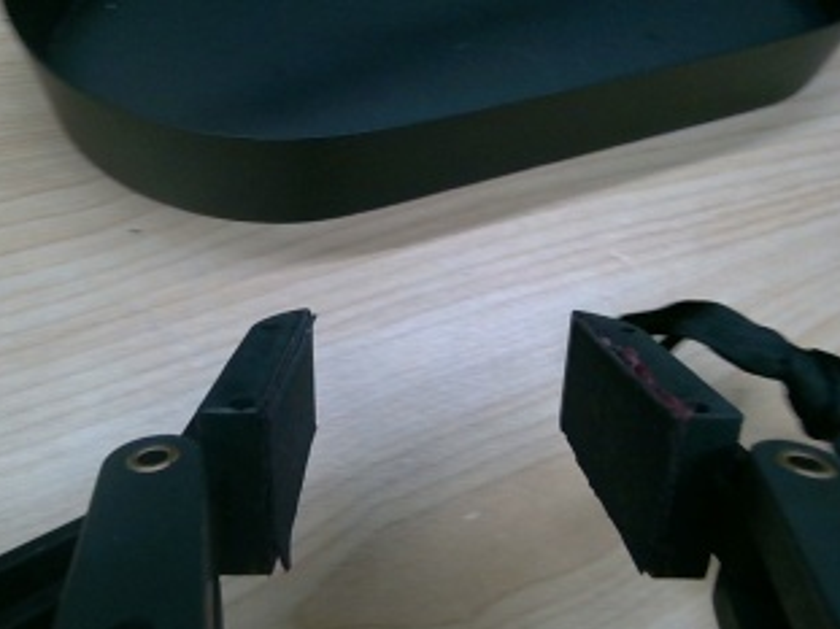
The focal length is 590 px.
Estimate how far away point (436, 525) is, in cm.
12.2
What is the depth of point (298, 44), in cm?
19.5
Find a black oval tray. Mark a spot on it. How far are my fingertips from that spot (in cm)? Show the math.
Where the fingertips would meet: at (437, 358), depth ≈ 11.2 cm
Black oval tray: at (282, 112), depth ≈ 17.8 cm
Forward = object depth − fingertip depth = 17.8 − 11.2 = 6.6 cm
Right of the fingertips ≈ -4.1 cm
Down from the fingertips ≈ -7.1 cm
Total distance = √(forward² + right² + down²) = √(6.6² + (-4.1)² + (-7.1)²) = 10.5 cm
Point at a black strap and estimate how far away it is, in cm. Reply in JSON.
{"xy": [814, 381], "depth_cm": 10.9}
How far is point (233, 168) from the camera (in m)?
0.141
